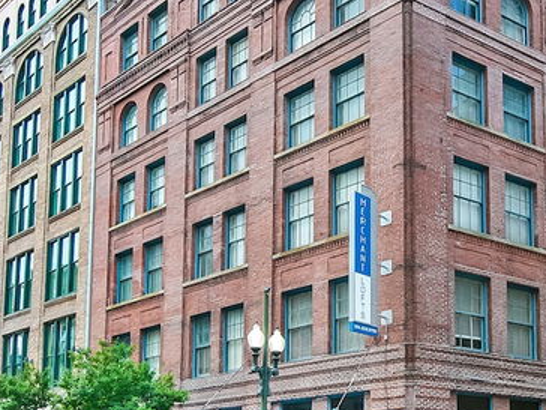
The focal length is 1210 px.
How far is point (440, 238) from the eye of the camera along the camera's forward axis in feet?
105

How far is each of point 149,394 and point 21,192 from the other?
23.0 meters

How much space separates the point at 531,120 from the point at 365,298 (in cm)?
908

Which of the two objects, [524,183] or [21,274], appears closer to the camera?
[524,183]

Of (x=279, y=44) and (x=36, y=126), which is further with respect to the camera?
(x=36, y=126)

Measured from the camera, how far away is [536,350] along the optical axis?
34588 millimetres

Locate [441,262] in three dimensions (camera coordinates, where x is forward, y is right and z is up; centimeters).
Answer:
(3196, 447, -152)

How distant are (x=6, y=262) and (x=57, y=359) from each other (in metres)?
7.86

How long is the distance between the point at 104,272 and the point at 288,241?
41.4ft

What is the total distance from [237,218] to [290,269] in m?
4.36

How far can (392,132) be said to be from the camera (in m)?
32.6

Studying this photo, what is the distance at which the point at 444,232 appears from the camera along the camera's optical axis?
32303 millimetres

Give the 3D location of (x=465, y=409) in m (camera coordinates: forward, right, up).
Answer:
(32.23, 5.14, -5.45)

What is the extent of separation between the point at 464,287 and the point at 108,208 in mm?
18911

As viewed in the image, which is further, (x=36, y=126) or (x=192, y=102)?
(x=36, y=126)

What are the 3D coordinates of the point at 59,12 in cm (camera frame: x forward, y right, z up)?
(5494, -954, 861)

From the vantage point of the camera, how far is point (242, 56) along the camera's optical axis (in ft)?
135

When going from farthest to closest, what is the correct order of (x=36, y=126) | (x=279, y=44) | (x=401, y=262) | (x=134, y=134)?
1. (x=36, y=126)
2. (x=134, y=134)
3. (x=279, y=44)
4. (x=401, y=262)

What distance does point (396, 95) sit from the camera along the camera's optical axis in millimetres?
32537

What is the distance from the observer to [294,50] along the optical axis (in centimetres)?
3803

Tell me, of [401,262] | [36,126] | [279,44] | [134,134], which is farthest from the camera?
[36,126]

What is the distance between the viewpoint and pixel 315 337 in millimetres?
34313

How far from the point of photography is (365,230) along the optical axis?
31.8m
